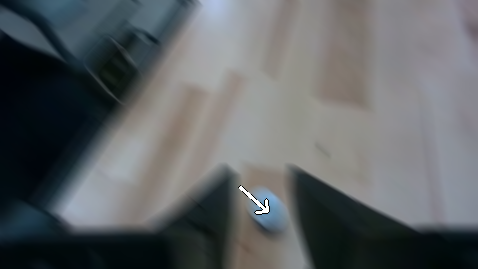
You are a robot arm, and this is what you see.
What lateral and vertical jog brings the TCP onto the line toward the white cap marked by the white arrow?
Right 0 centimetres / down 3 centimetres.
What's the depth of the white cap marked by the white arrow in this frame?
~13 centimetres.
